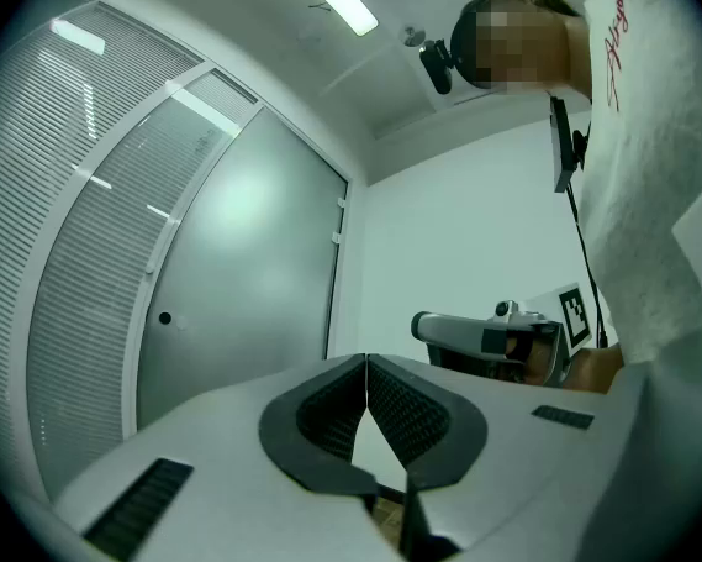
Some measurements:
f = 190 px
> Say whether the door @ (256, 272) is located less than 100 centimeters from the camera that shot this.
yes
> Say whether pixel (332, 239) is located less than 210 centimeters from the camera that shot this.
yes
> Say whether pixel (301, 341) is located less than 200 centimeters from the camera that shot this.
yes
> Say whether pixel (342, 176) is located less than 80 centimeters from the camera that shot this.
no
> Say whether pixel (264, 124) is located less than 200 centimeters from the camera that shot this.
yes
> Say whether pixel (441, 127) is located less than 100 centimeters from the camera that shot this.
no
